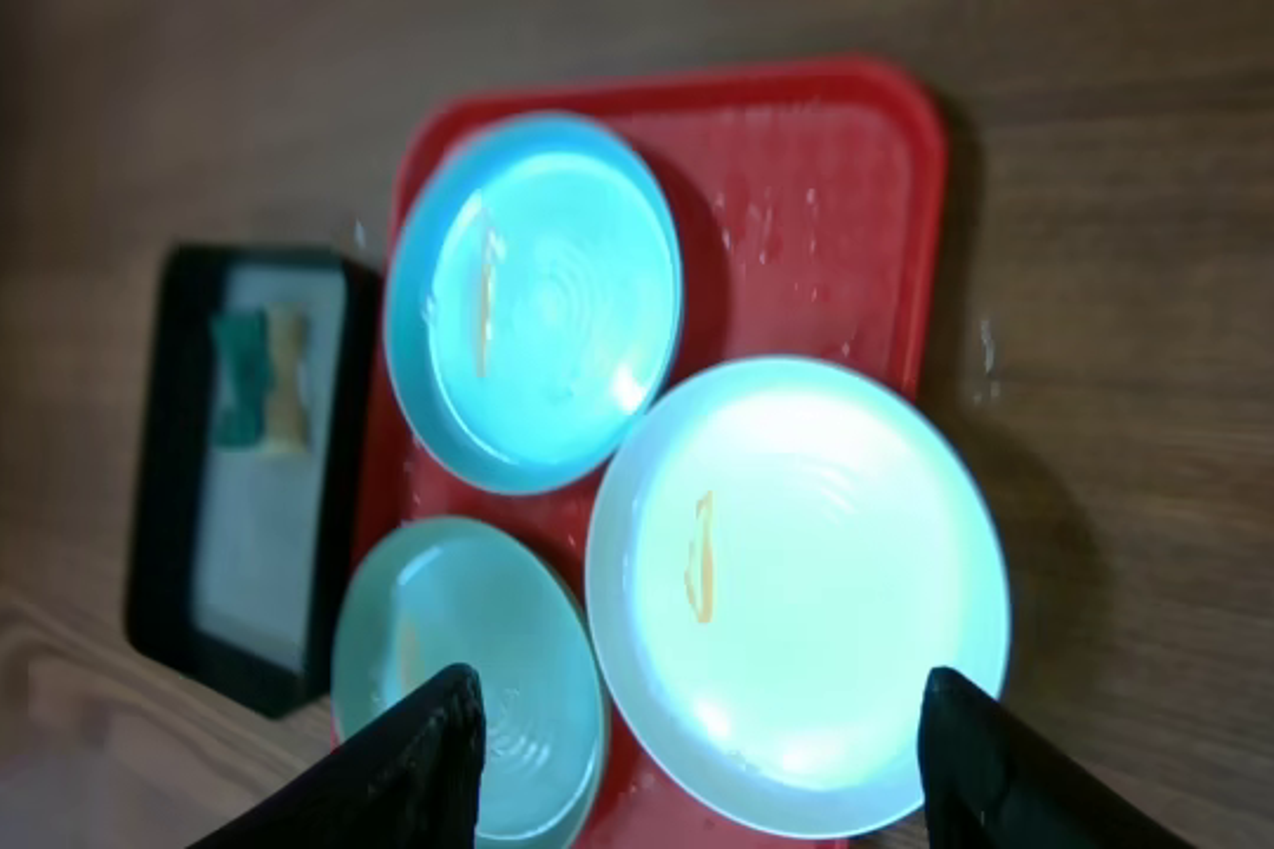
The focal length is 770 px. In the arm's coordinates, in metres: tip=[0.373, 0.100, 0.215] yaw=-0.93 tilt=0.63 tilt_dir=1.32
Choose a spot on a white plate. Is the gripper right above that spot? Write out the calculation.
White plate: pixel (796, 567)
Where the gripper would land: (936, 540)
Gap right in the picture ≈ -0.059 m
Gap up in the picture ≈ -0.016 m
Picture right, in the arm's axes = (cos(yaw), sin(yaw)) = (cos(-0.93), sin(-0.93)) = (0.598, -0.802)
Picture up, in the arm's axes = (-sin(yaw), cos(yaw)) = (0.802, 0.598)
Move = gap right × picture right + gap up × picture up = -0.059 × (0.598, -0.802) + (-0.016) × (0.802, 0.598) = (-0.048, 0.038) m
Target = tip + move = (0.373, 0.100) + (-0.048, 0.038) = (0.325, 0.138) m
Distance to move = √((-0.048)² + 0.038²) = 0.061 m
Lined up (within 0.02 m)? 0.061 ≥ 0.02, so no
